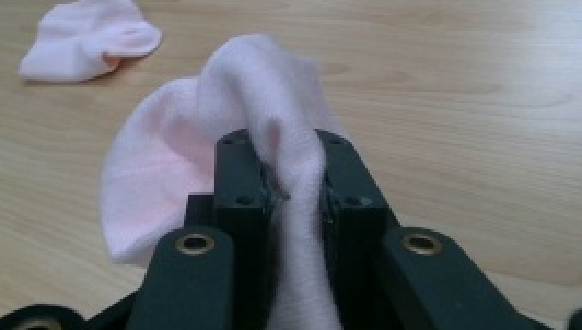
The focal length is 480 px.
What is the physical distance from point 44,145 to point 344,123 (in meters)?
0.191

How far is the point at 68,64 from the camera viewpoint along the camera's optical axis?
1.074 feet

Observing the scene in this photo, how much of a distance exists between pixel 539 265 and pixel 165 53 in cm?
26.4

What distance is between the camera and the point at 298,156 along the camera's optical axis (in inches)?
3.65

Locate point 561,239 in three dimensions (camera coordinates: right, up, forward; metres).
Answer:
(0.109, -0.030, 0.207)

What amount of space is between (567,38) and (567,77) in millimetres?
34

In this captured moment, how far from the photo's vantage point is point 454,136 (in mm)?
249

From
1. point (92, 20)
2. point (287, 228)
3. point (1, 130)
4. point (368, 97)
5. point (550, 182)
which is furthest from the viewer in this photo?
point (92, 20)

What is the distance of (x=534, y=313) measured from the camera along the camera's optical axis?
0.189 meters

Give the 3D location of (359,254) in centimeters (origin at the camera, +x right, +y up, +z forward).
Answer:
(1.1, -1.4, 7.9)

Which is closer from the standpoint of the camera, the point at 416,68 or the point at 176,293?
the point at 176,293

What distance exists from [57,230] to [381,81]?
0.658ft

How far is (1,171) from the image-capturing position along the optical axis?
28.4cm

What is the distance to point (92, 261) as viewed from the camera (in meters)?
0.231

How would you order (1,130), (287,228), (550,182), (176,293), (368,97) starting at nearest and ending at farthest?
(176,293)
(287,228)
(550,182)
(368,97)
(1,130)

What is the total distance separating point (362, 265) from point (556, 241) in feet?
0.523

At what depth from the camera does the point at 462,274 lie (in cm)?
6.8

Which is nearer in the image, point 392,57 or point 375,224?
point 375,224

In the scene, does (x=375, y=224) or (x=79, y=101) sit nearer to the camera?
(x=375, y=224)

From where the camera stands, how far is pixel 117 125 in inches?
11.56

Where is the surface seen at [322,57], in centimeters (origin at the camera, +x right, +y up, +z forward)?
(2.0, 6.9, 30.6)

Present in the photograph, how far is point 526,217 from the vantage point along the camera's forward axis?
0.706 ft
